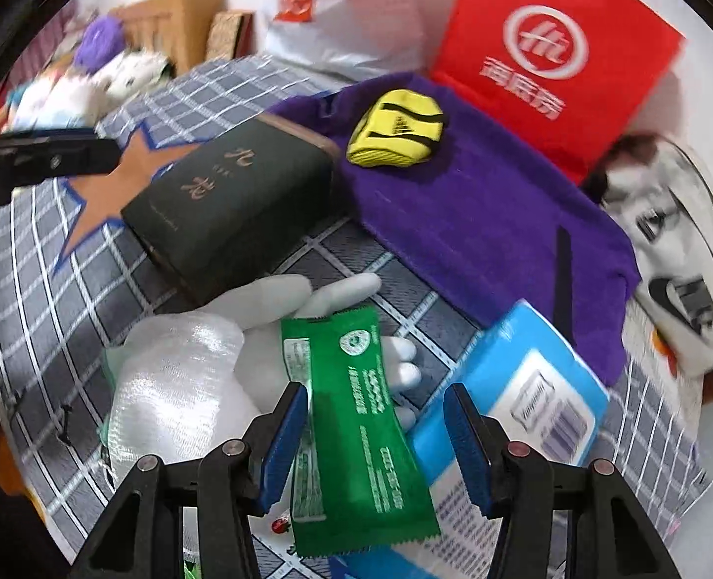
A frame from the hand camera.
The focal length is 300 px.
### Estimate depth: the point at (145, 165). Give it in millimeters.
222

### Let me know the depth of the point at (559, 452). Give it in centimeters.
11

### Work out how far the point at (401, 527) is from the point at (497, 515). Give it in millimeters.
42

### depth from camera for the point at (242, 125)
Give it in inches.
7

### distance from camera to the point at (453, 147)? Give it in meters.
0.28

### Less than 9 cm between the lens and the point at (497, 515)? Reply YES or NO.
YES

